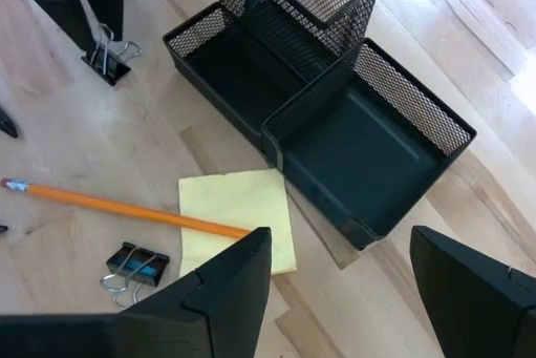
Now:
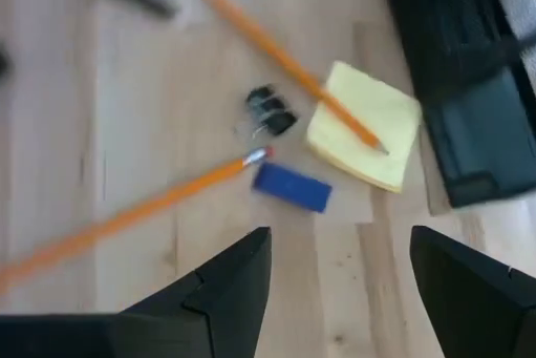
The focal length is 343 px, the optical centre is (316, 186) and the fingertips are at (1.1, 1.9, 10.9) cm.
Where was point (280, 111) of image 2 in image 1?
[148, 261]
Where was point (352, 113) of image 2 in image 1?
[218, 220]
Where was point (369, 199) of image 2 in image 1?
[277, 291]
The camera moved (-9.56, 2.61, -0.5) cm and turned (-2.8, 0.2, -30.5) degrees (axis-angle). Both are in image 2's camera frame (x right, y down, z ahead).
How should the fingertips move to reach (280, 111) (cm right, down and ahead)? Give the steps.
Match in image 1: (148, 261)
Lens distortion: small
Without the rotation = (148, 261) rotated by (2.8, -0.2, 30.5) degrees = (137, 149)
Shift in x = 137 − 280 = -143 px
Pixels from centre = 137 − 316 = -179 px
Depth = (focal length × move right − pixels from centre × move ahead) / shift = (343 × (-9.56) − (-179) × (-0.5)) / (-143) = (-3279.08 − 89.5) / (-143) = -3368.58 / (-143) = 23.6 cm
Right of the camera = (x − centre x) × depth / focal length = (280 − 316) × 23.6 / 343 = -2.5 cm
Down from the camera = (y − centre y) × depth / focal length = (111 − 186) × 23.6 / 343 = -5.2 cm
From the fingertips = (right, down, depth) − fingertips = (-2.5, -5.2, 23.6) − (1.1, 1.9, 10.9) = (-3.6, -7.1, 12.7) cm
If I closed now, would that point be between the fingertips? no
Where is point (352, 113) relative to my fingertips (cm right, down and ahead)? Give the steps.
Match in image 1: (218, 220)
Lens distortion: small
Without the rotation = (218, 220) rotated by (2.8, -0.2, 30.5) degrees = (217, 149)
Shift in x = 217 − 352 = -135 px
Pixels from centre = 217 − 316 = -99 px
Depth = (focal length × move right − pixels from centre × move ahead) / shift = (343 × (-9.56) − (-99) × (-0.5)) / (-135) = (-3279.08 − 49.5) / (-135) = -3328.58 / (-135) = 24.7 cm
Right of the camera = (x − centre x) × depth / focal length = (352 − 316) × 24.7 / 343 = 2.6 cm
Down from the camera = (y − centre y) × depth / focal length = (113 − 186) × 24.7 / 343 = -5.3 cm
From the fingertips = (right, down, depth) − fingertips = (2.6, -5.3, 24.7) − (1.1, 1.9, 10.9) = (1.5, -7.2, 13.8) cm
If I closed now, would that point be between the fingertips? no
